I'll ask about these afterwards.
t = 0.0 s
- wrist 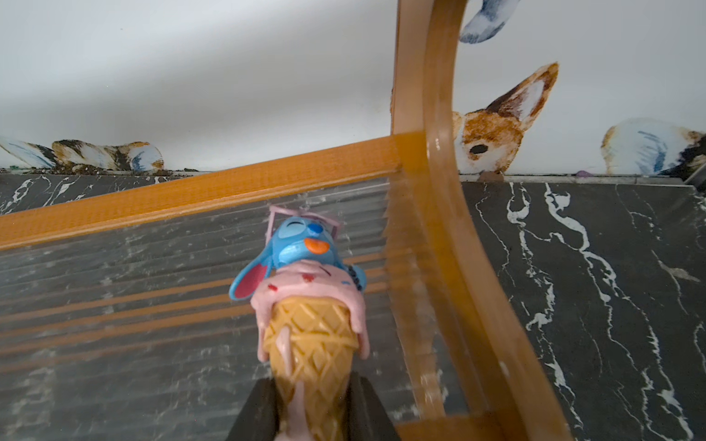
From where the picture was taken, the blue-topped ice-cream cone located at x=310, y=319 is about 3.6 in away.
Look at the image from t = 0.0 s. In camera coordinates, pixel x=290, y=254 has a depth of 4.3 in.
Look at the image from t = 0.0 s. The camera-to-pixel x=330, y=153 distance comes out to 6.8 in.
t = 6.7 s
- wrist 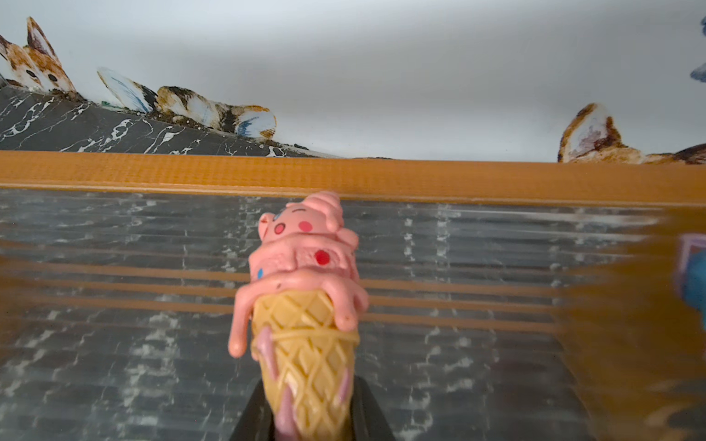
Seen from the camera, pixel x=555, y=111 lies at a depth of 12.9 in.
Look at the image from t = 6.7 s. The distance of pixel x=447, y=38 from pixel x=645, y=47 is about 5.8 in.
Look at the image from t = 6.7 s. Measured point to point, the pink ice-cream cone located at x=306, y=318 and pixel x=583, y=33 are 12.9 in apart.
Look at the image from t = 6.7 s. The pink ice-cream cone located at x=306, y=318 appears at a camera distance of 3.0 in.
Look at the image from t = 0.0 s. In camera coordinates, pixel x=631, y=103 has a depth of 12.6 in.
